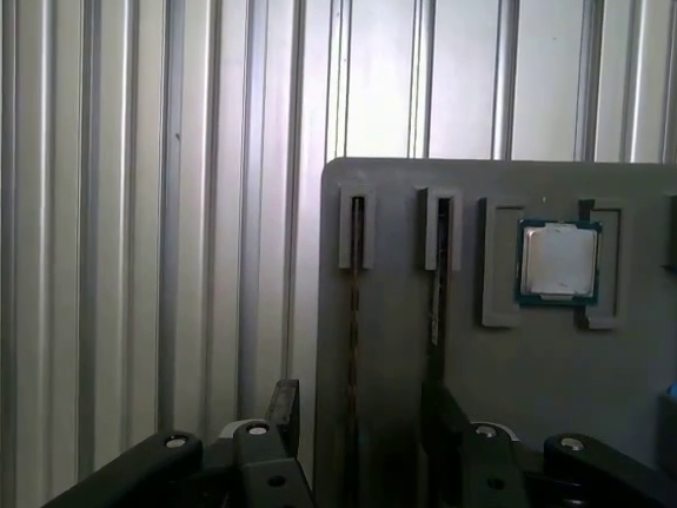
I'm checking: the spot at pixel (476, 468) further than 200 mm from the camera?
no
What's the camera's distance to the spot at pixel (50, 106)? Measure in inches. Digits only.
8.6
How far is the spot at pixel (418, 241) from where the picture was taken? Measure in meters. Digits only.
0.215
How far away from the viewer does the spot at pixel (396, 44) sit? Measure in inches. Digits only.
8.6
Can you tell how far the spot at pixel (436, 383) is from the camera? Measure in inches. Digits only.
5.7
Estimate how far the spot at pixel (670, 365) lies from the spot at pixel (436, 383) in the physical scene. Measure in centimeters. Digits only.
14.4
